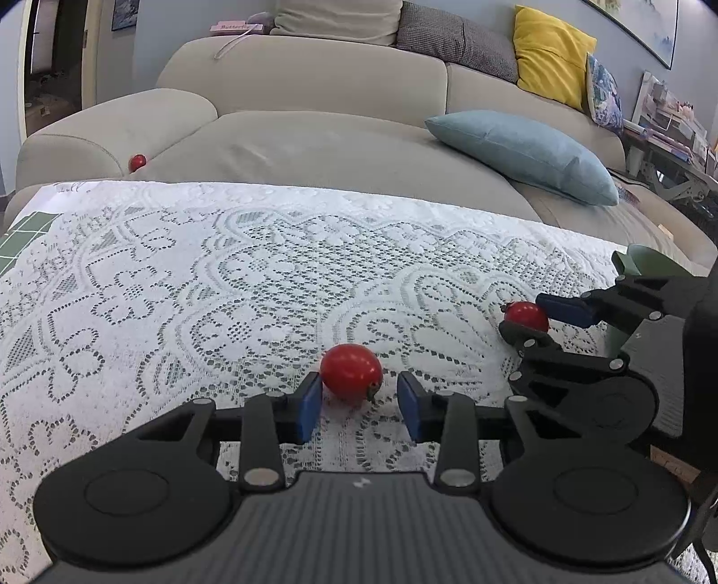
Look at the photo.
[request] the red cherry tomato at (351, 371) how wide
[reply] 3.1 centimeters
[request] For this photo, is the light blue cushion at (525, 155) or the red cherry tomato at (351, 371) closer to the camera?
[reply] The red cherry tomato
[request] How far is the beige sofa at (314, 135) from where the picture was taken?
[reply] 57.1 centimeters
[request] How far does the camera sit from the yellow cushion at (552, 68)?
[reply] 92.8 centimeters
